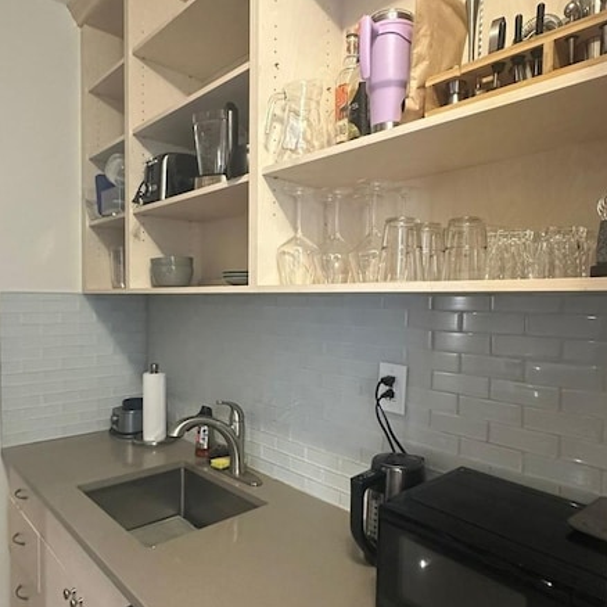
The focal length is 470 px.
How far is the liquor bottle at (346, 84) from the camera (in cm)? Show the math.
Edges: (351, 29), (342, 141)
Real span ≈ 24.2 cm
Apparent span = sqrt((351 - 342)^2 + (141 - 29)^2) = 112 px
Distance from the camera = focal length * real span / apparent span = 470 * 24.2 / 112 = 101.6 cm
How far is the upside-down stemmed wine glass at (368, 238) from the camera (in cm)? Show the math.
Edges: (373, 183), (368, 282)
Real span ≈ 22.5 cm
Apparent span = sqrt((373 - 368)^2 + (282 - 183)^2) = 99 px
Distance from the camera = focal length * real span / apparent span = 470 * 22.5 / 99 = 106.8 cm
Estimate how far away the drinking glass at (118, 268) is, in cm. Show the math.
Edges: (116, 246), (119, 290)
Real span ≈ 18.9 cm
Apparent span = sqrt((119 - 116)^2 + (290 - 246)^2) = 44 px
Distance from the camera = focal length * real span / apparent span = 470 * 18.9 / 44 = 201.9 cm
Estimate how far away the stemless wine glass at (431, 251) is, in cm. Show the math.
Edges: (431, 222), (431, 281)
Real span ≈ 11.9 cm
Apparent span = 281 - 222 = 59 px
Distance from the camera = focal length * real span / apparent span = 470 * 11.9 / 59 = 94.8 cm
